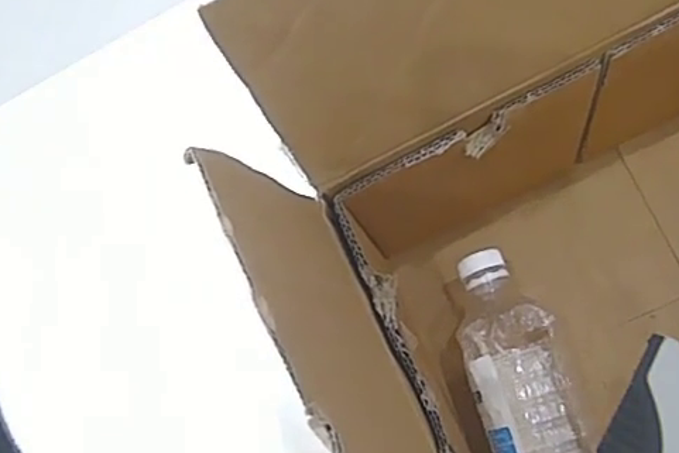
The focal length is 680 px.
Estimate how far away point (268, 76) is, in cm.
26.1
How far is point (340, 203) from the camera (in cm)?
34.3
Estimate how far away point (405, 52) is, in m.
0.29
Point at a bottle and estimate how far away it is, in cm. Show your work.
Location: (517, 373)
Endpoints: (479, 412), (571, 385)
Apparent span = sqrt((571 - 479)**2 + (412 - 385)**2) = 96 px
True span ~ 5.8 cm
Distance from the camera = focal length * true span / apparent span = 680 * 5.8 / 96 = 41.1 cm
